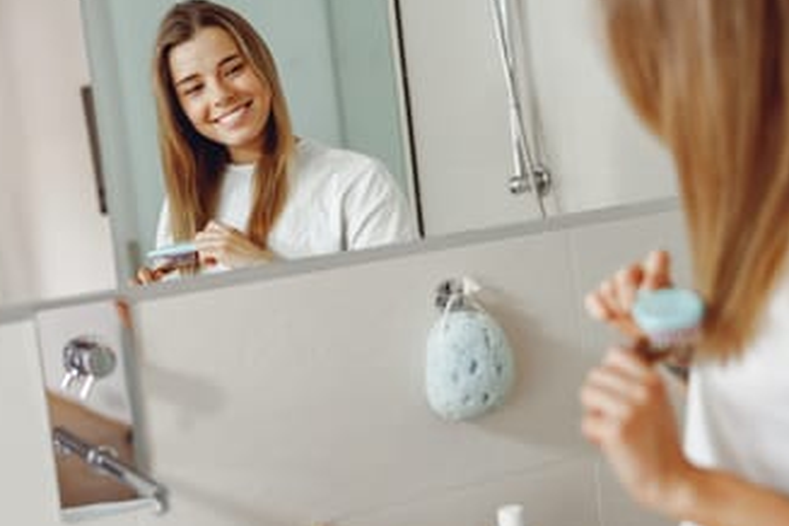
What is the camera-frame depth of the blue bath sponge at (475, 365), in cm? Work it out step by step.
Edge pixels: (469, 309), (469, 420)
Real size across the line of sight ≈ 12.7 cm
Apparent size = 420 − 309 = 111 px
Focal length ≈ 1270 px
Depth = focal length × real size ÷ apparent size = 1270 × 12.7 ÷ 111 = 145.3 cm
